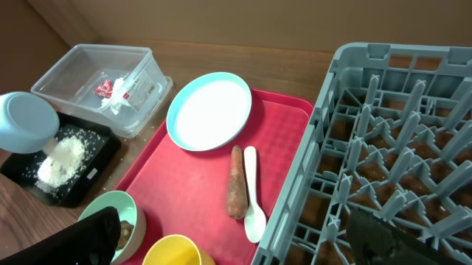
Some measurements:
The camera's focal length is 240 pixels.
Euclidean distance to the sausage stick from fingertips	0.270m.
